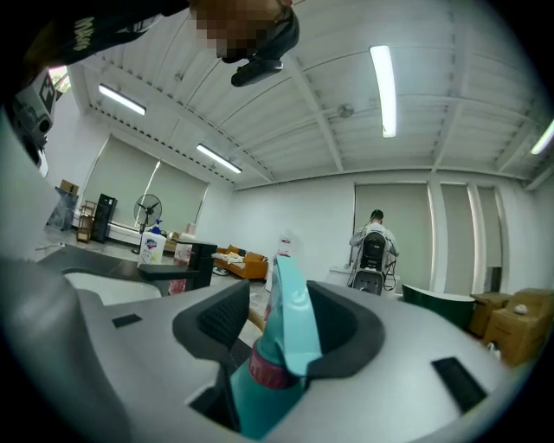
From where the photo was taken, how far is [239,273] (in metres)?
2.712

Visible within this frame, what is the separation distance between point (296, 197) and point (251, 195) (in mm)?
1706

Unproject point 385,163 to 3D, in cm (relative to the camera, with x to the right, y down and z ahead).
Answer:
(211.5, -108.5, 202.7)

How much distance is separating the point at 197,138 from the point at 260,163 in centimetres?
168.0

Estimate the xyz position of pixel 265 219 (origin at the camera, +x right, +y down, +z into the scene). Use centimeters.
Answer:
(-35.6, 3.1, 364.6)

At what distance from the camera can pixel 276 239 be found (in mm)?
3247

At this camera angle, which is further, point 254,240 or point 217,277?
point 254,240

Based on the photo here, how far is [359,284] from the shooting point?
128.7 centimetres

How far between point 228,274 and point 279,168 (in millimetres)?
2980

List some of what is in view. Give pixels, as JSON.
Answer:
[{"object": "bottle", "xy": [282, 345]}]

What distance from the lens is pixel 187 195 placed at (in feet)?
12.056

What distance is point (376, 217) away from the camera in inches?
59.73

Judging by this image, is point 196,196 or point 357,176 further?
point 196,196

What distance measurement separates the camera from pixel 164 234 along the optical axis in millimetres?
3020

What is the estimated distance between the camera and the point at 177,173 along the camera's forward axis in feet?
11.135

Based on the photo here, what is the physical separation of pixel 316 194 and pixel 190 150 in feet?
11.760

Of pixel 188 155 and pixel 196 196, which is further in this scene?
pixel 196 196

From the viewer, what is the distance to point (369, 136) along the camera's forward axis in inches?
67.60
